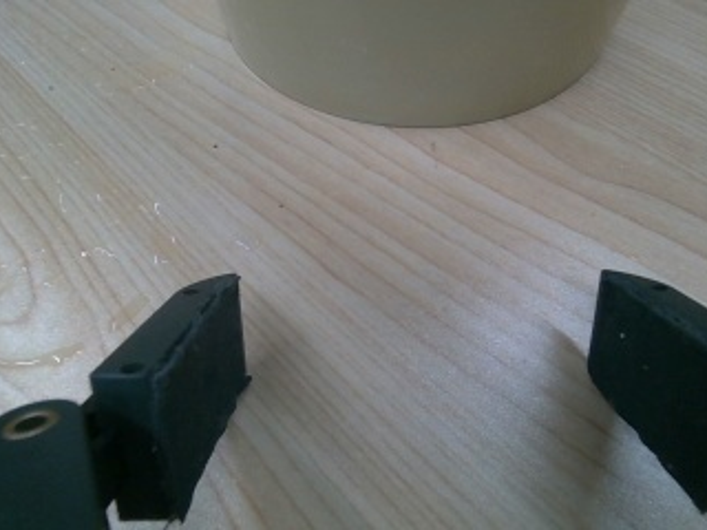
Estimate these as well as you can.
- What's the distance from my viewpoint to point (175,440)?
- It's about 0.062 m away.
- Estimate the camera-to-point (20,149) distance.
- 0.140 m or so.
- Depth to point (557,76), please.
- It's roughly 0.133 m from the lens.
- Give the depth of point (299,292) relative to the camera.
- It's roughly 0.113 m from the lens.
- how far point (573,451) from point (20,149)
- They're about 0.162 m apart.
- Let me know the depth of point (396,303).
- Its depth is about 0.111 m.
